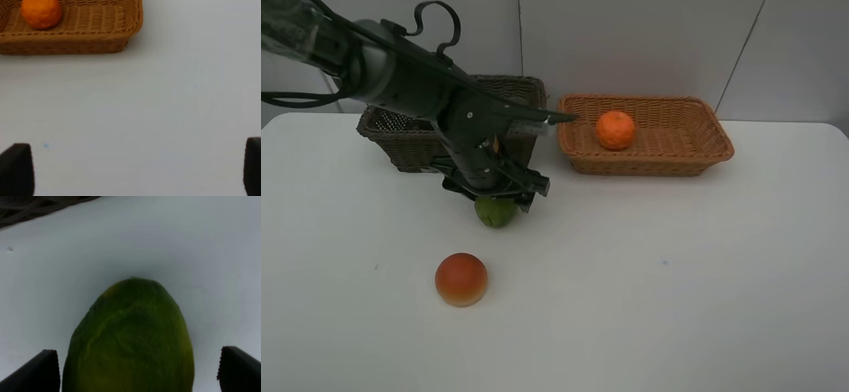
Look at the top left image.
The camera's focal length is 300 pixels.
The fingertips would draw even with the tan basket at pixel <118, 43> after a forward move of 40 centimeters.
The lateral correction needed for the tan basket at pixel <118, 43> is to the left.
